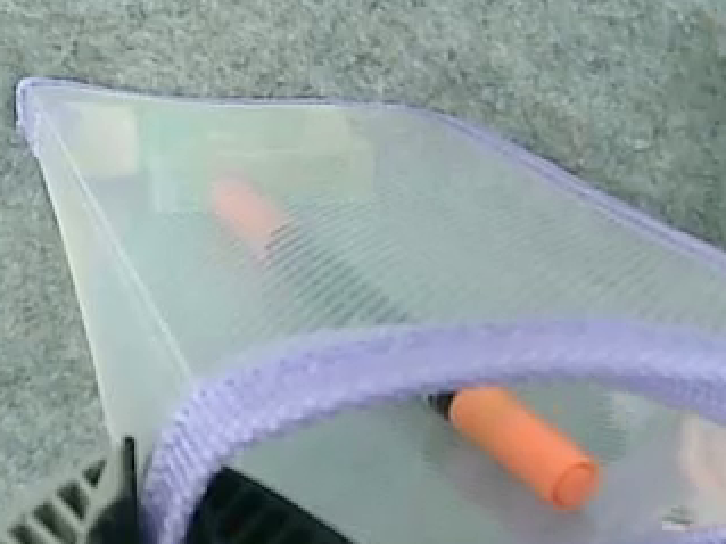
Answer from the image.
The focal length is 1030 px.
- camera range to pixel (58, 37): 303 mm
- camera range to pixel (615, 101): 353 mm
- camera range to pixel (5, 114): 293 mm
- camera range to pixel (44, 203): 291 mm
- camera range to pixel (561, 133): 345 mm
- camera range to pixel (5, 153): 291 mm
